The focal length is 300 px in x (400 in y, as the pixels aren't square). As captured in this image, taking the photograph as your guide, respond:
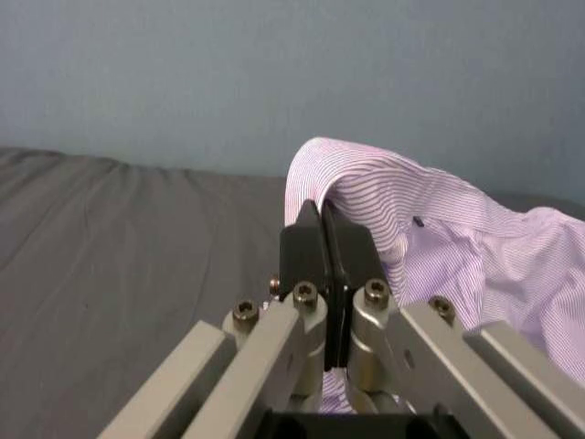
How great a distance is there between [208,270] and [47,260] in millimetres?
232

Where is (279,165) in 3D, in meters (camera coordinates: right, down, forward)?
(-0.022, -0.082, 0.597)

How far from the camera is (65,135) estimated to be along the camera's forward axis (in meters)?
0.588

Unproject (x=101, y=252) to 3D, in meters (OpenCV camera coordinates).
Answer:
(-0.282, 0.038, 0.441)

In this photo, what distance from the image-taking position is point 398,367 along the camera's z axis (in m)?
0.083

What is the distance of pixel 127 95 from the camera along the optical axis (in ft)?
1.763

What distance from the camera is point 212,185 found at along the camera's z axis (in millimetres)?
570

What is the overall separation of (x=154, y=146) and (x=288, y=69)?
0.972 feet

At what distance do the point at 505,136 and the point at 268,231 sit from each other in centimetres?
44.8

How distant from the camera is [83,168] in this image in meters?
0.571

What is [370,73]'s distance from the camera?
19.36 inches

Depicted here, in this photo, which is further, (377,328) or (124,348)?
(124,348)

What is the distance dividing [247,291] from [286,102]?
26.2 centimetres

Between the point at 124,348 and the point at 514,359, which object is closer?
the point at 514,359

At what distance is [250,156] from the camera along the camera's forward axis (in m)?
0.591

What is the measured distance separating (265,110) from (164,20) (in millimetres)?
191

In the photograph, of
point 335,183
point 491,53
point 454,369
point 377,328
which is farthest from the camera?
point 491,53

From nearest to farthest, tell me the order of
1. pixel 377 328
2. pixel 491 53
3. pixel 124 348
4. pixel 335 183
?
pixel 377 328, pixel 335 183, pixel 124 348, pixel 491 53

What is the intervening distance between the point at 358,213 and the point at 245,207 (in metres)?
0.390

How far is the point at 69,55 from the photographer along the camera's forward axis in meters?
0.504

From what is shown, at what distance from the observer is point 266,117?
54.6cm

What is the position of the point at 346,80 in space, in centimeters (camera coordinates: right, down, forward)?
(9.5, -17.6, 50.0)

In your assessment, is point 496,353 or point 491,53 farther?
point 491,53
